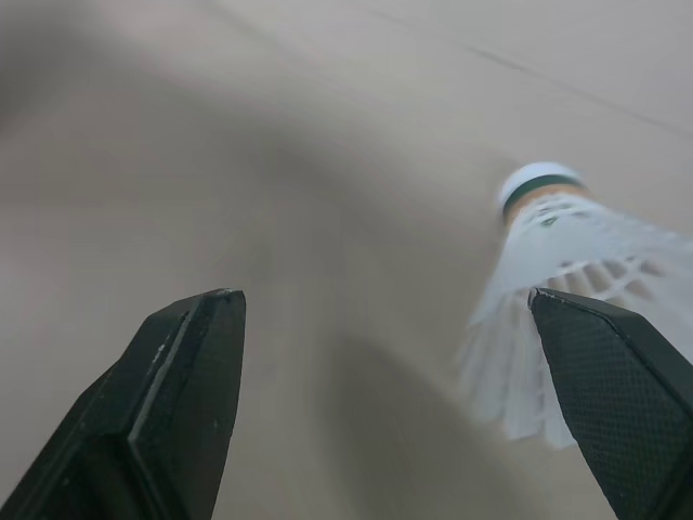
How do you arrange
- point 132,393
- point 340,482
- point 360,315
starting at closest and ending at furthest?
point 132,393 → point 340,482 → point 360,315

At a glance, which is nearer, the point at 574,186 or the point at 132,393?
the point at 132,393

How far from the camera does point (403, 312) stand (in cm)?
12.1

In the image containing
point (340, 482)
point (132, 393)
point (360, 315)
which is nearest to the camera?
point (132, 393)

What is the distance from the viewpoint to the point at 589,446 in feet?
0.24

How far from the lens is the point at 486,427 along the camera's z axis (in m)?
0.10

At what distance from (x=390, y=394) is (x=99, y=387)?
0.07 metres

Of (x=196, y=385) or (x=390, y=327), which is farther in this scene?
(x=390, y=327)

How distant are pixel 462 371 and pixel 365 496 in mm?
41

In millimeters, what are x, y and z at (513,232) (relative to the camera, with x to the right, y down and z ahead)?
(56, -11, 143)

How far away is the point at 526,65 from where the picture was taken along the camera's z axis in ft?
0.71

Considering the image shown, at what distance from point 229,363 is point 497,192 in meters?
0.12

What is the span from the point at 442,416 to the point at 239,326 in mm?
54

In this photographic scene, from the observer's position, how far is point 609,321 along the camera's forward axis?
0.07 metres

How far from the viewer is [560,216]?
14.0 cm

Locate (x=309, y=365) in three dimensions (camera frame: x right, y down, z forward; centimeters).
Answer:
(-1.0, 2.6, 10.9)

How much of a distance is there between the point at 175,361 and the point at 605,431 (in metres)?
0.07

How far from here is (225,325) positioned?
80 millimetres

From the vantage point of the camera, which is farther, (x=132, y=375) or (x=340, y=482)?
(x=340, y=482)

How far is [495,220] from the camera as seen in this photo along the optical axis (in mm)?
146

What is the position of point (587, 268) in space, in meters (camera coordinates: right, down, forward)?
(0.073, 0.001, 0.128)

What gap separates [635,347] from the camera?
6.6 cm

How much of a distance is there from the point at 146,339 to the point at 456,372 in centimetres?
7.7
